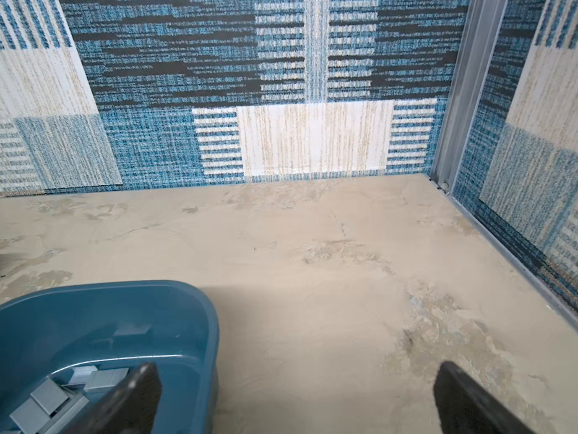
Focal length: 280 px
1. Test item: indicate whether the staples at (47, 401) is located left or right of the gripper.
Going by the photo, left.
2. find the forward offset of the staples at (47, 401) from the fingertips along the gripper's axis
Roughly 6 centimeters ahead of the tips.
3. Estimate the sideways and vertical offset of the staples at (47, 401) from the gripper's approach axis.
It's 17 centimeters left and 10 centimeters down.
